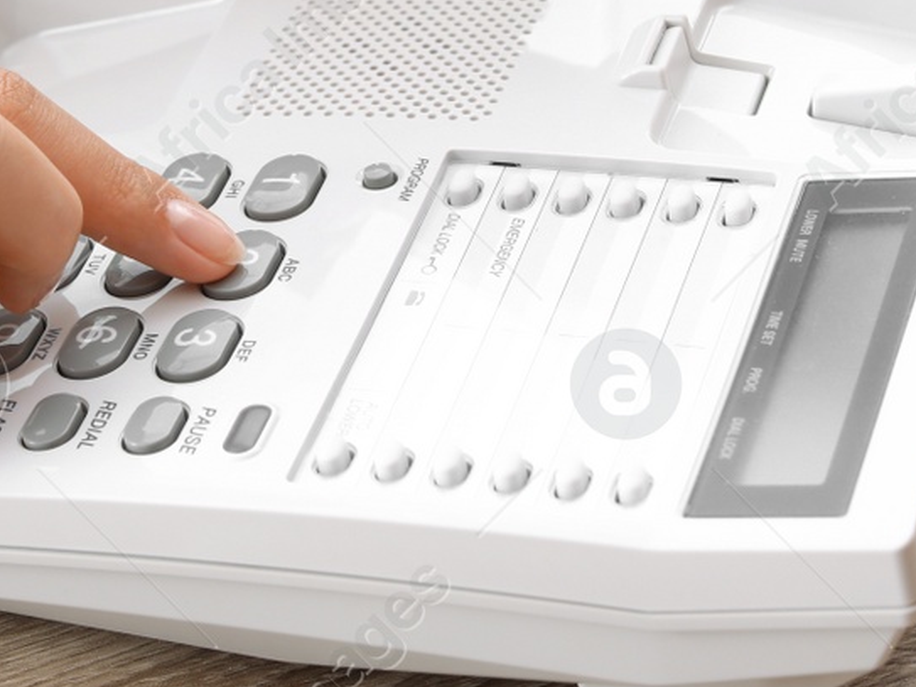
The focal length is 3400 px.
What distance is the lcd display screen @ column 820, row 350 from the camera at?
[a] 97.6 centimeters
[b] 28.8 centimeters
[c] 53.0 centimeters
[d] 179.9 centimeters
[c]
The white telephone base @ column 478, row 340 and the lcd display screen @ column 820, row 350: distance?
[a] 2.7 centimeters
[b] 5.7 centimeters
[b]
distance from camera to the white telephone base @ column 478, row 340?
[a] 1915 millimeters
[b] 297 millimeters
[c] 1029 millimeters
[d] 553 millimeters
[d]
